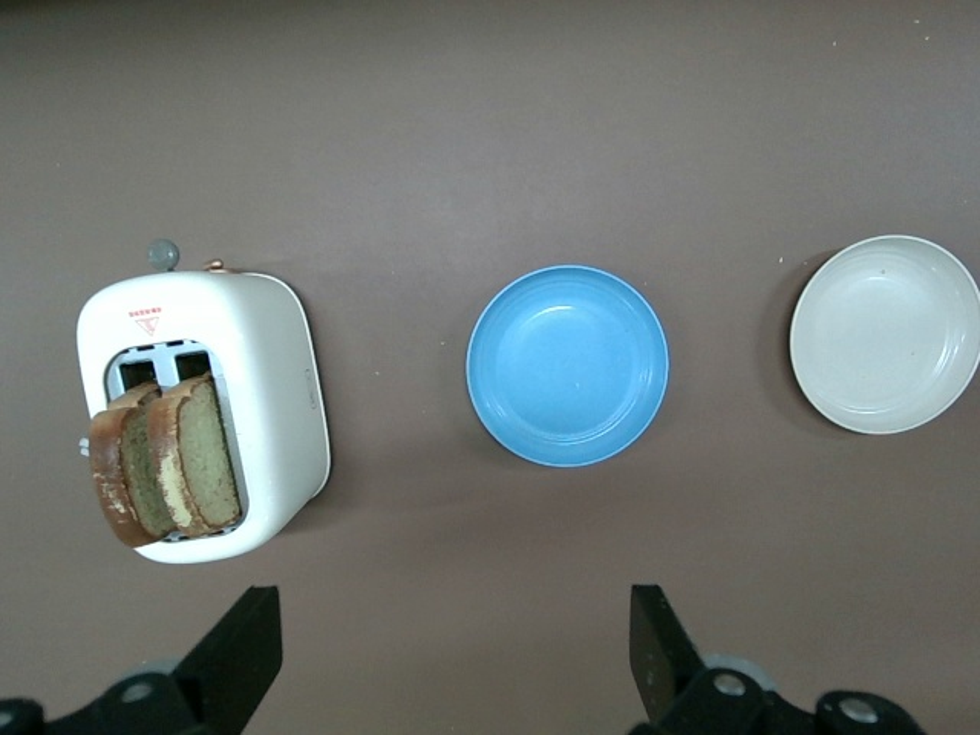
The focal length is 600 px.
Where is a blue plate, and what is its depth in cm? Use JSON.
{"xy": [567, 359], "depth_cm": 59.8}
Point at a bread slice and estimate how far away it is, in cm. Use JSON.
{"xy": [186, 429], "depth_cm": 39.6}
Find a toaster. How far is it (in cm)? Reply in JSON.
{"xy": [169, 328], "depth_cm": 43.2}
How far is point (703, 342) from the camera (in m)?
0.607
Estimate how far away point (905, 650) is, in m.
0.650
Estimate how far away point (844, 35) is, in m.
0.574
